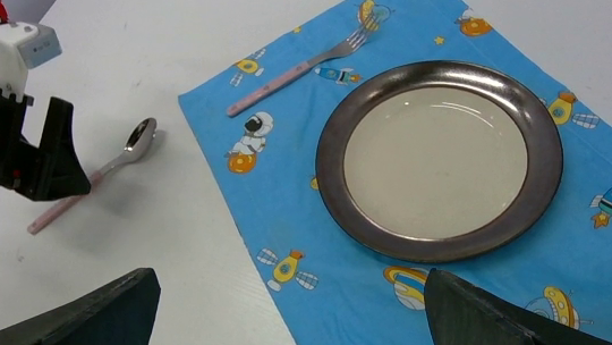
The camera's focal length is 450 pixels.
Measured across, the plate comes to 22.1cm.
The vector from the fork at 351,44 to the spoon at 137,146 has a length of 28.9cm.
The spoon lies at roughly 54.3cm from the camera.
